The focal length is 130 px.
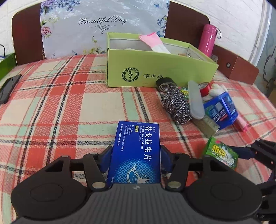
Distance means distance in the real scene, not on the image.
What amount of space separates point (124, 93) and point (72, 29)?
347mm

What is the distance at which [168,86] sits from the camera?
0.275 meters

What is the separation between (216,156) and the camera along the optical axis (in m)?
0.148

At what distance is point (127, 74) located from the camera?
0.250 meters

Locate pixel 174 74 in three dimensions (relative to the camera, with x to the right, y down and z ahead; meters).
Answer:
(0.087, -0.095, 0.273)

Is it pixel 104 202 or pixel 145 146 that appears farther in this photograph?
pixel 145 146

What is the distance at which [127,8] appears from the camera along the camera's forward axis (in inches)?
13.09

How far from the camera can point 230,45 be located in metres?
0.496

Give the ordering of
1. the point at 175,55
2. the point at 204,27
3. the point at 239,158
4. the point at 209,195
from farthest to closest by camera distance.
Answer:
the point at 204,27, the point at 175,55, the point at 239,158, the point at 209,195

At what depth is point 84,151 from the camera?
159mm

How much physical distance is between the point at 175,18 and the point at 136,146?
507 millimetres

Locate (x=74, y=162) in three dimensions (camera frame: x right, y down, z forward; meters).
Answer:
(-0.047, 0.035, 0.086)

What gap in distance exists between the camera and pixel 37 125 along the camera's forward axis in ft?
0.569

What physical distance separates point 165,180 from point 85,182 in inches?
3.66

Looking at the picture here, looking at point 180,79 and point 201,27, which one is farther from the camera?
point 201,27

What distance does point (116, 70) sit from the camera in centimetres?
23.8

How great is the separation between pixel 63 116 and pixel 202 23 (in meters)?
0.615
